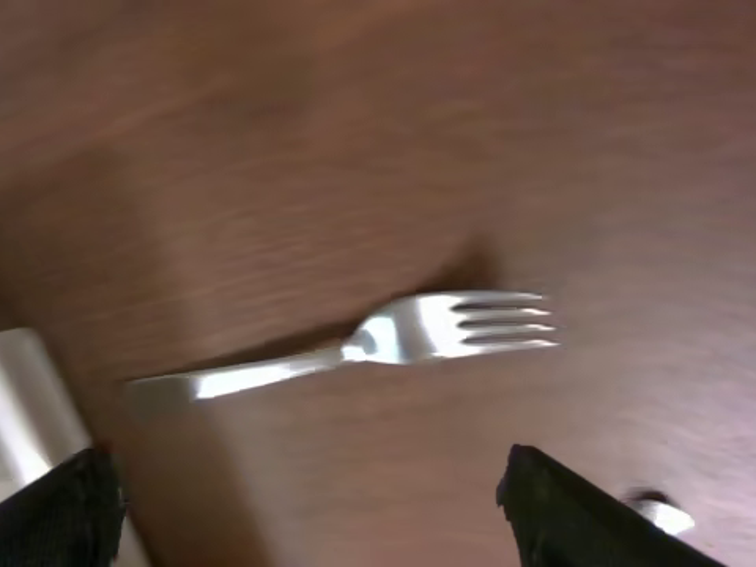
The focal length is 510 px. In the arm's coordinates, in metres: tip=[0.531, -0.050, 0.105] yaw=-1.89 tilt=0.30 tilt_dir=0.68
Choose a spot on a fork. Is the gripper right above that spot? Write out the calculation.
Fork: pixel (457, 323)
Where the gripper would land: (384, 300)
Offset right in the image ~ 0.028 m
Offset up in the image ~ -0.006 m
Image right, in the arm's axes = (cos(yaw), sin(yaw)) = (cos(-1.89), sin(-1.89)) = (-0.314, -0.949)
Image up, in the arm's axes = (-sin(yaw), cos(yaw)) = (0.949, -0.314)
Move = offset right * image right + offset up * image up = 0.028 * (-0.314, -0.949) + (-0.006) * (0.949, -0.314) = (-0.014, -0.025) m
Goal = tip + move = (0.531, -0.050) + (-0.014, -0.025) = (0.517, -0.075) m
Length of the move = sqrt((-0.014)**2 + (-0.025)**2) = 0.029 m
Lined up (within 0.02 m)? 0.029 >= 0.02, so no
